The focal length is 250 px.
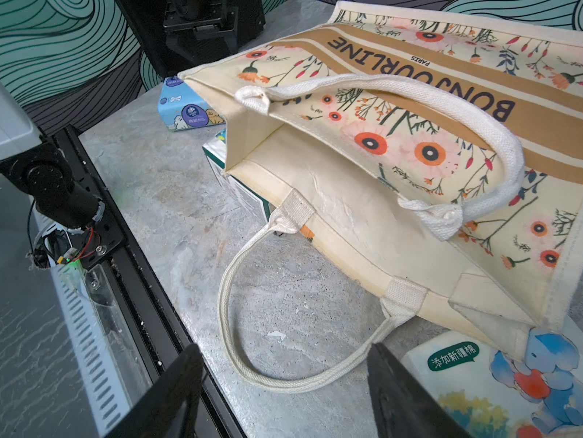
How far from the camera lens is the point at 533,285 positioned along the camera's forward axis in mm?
194

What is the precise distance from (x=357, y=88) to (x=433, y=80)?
3.18 inches

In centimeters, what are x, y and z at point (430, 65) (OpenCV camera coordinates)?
(15.0, -15.5, 27.4)

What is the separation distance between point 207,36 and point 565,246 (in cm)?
53.3

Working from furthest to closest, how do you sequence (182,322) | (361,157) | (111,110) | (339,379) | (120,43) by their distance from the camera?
(111,110), (120,43), (182,322), (339,379), (361,157)

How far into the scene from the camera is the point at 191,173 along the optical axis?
1.447 feet

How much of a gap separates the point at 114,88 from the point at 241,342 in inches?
25.77

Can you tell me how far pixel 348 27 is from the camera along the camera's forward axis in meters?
0.320

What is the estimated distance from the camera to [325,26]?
0.326 m

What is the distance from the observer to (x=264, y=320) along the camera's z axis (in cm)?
31.0

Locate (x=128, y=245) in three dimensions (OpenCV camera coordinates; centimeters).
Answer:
(-26.6, 4.0, 38.7)

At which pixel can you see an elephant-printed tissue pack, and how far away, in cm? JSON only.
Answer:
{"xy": [513, 387], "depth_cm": 21.1}

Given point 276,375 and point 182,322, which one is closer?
point 276,375

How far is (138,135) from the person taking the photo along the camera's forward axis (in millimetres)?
513

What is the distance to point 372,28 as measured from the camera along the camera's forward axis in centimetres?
32.0

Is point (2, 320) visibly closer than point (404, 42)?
No

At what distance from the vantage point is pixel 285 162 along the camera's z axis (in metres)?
0.296

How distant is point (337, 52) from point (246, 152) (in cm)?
15.0
